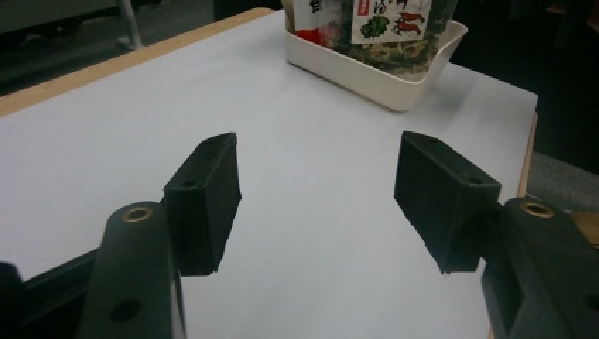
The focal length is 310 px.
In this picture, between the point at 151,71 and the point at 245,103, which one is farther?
the point at 151,71

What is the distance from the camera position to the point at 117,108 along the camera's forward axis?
1.207 feet

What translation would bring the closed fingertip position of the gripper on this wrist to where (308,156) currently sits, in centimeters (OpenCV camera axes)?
(0.6, -1.1, 23.5)

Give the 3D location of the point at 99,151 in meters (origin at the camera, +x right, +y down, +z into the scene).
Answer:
(-0.206, -0.019, 0.314)

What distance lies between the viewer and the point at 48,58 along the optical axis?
1.627 m

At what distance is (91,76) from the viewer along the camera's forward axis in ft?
1.413

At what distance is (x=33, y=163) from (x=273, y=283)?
0.263 meters

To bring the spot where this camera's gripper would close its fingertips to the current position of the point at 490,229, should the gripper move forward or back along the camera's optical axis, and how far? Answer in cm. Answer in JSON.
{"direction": "back", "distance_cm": 3.3}

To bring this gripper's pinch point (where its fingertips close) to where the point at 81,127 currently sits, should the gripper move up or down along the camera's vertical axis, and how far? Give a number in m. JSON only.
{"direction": "up", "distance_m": 0.042}

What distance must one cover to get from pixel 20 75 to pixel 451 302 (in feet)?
6.658

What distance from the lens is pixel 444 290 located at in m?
0.250

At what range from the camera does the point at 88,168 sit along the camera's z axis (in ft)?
0.977

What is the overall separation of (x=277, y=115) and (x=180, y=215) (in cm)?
32.2

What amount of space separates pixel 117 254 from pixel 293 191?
0.246 m

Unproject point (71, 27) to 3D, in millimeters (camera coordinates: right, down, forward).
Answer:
(-1366, -854, 1821)

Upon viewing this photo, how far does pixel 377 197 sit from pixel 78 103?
36.5 centimetres

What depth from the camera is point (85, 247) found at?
24.1 centimetres

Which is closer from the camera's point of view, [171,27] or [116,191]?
[116,191]

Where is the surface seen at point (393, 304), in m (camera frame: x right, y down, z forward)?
(0.073, 0.104, 0.237)

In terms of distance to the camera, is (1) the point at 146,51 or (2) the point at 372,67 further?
(1) the point at 146,51

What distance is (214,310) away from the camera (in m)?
0.219

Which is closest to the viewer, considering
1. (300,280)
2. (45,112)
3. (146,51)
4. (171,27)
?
(300,280)

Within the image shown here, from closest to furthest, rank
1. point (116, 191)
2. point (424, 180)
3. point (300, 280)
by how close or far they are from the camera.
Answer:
point (424, 180) < point (300, 280) < point (116, 191)

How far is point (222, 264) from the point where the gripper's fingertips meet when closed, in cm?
17.1

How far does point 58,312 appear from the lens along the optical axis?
0.063 meters

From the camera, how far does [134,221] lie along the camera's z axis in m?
0.072
